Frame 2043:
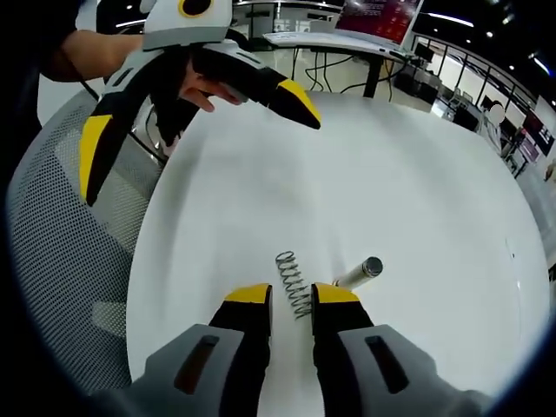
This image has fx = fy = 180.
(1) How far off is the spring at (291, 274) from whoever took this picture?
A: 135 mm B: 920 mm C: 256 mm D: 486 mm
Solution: A
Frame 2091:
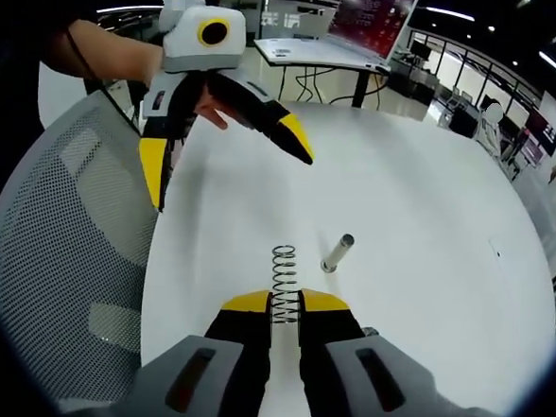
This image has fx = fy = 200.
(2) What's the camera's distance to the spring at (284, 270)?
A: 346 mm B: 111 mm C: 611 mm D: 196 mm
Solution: D
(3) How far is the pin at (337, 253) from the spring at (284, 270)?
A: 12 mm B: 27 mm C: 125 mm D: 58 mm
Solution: D
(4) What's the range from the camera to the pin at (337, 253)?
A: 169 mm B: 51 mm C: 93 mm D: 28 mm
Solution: A
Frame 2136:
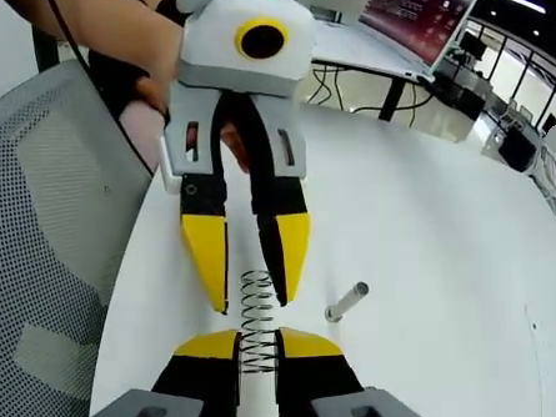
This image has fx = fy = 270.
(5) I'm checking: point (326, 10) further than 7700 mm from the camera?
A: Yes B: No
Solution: B
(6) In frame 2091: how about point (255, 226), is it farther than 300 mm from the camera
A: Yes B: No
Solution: B
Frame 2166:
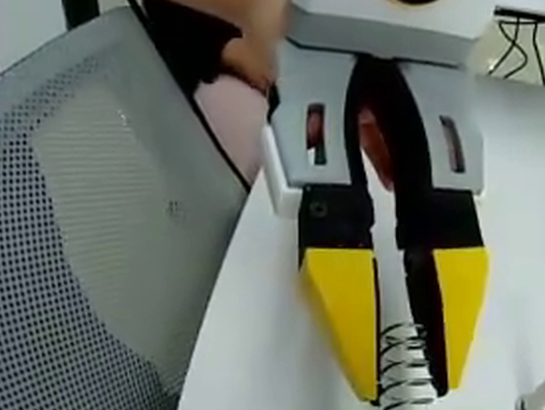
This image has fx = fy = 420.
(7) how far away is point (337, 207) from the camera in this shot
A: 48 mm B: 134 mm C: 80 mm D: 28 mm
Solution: B
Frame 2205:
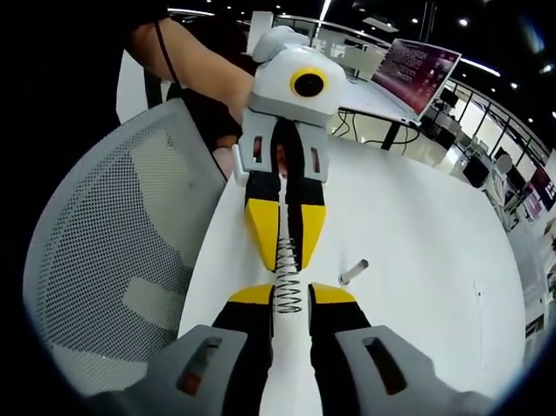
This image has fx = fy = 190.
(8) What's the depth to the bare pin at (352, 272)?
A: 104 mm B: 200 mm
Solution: B
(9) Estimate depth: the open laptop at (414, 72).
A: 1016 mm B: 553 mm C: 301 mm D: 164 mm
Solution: C
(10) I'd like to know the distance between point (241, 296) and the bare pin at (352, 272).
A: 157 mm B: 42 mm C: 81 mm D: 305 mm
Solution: A
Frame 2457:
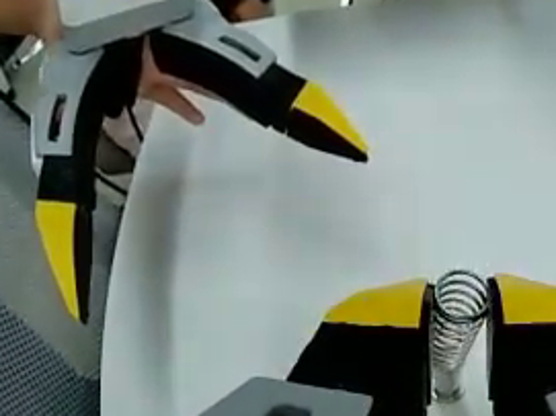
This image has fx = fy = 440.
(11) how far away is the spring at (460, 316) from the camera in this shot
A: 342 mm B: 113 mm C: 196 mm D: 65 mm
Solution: B
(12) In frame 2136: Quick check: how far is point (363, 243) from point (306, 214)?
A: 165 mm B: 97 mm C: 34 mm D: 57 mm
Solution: A
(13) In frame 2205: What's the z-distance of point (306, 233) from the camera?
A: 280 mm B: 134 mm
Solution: B
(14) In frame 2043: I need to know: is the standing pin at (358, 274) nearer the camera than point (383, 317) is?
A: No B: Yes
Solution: B
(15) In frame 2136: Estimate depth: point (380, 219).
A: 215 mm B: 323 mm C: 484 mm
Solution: B
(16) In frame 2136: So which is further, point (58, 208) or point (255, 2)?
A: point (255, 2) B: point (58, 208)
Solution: B
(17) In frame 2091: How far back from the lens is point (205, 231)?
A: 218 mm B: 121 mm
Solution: A
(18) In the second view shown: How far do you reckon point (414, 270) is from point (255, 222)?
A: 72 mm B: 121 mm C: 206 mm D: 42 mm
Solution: C
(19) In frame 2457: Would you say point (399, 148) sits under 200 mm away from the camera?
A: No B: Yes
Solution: A
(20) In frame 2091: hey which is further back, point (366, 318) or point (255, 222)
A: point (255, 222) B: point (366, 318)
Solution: A
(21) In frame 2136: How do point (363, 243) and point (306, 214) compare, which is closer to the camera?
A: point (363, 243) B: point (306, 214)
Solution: B
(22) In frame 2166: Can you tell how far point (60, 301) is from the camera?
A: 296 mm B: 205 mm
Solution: B
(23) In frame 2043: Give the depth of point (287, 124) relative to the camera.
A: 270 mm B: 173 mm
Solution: A
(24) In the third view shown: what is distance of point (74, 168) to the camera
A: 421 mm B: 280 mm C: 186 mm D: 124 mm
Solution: C
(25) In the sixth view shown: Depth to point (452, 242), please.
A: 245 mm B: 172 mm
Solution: A
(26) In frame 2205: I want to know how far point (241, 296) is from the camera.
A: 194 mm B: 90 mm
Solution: B
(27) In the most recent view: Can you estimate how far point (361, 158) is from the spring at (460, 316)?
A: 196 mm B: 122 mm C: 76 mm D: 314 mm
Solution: B
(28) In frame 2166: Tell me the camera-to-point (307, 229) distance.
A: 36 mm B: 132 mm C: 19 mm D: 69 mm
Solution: B
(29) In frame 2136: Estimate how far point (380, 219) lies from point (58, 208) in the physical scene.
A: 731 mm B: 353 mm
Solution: B
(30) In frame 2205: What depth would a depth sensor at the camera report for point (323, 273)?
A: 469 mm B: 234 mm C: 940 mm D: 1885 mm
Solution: B
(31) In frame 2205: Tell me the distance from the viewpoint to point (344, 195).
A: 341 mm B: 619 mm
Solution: A
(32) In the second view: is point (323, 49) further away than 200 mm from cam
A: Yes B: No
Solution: A
